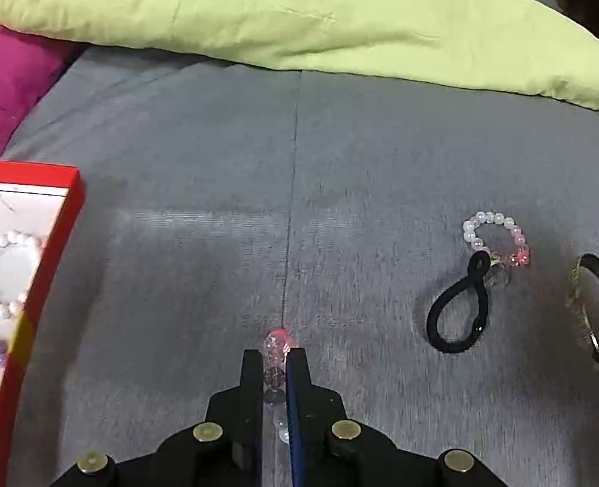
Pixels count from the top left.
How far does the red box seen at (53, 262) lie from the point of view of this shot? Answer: 19.6 centimetres
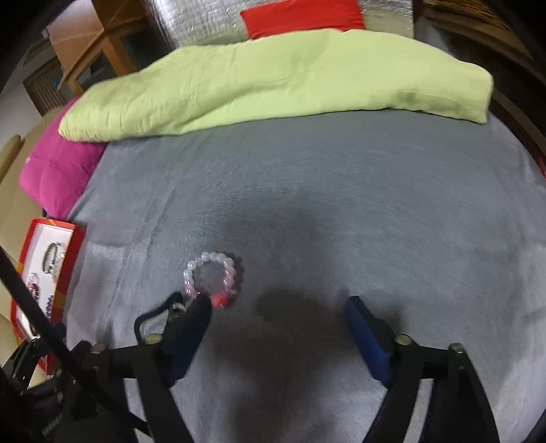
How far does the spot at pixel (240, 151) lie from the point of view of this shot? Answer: 22.9 centimetres
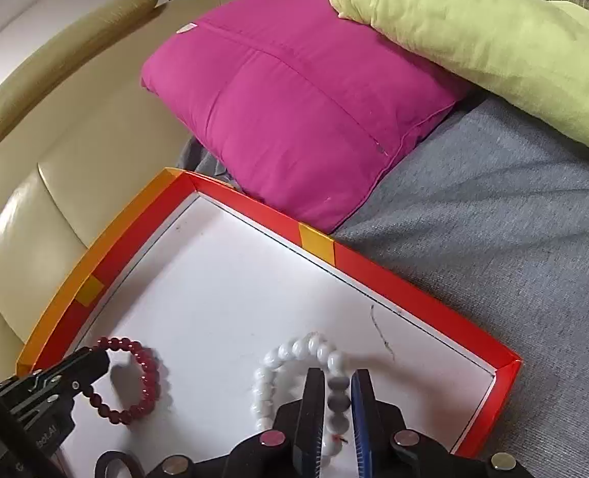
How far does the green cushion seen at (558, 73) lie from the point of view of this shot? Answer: 14.2 centimetres
